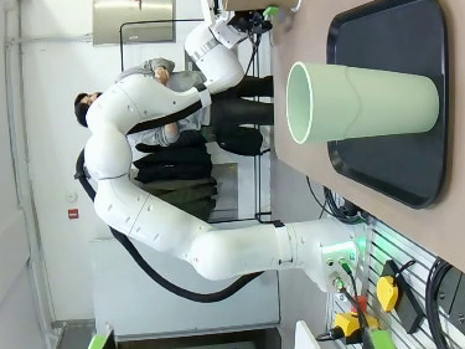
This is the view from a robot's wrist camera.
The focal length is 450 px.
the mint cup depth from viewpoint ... 44 cm
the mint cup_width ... 7 cm
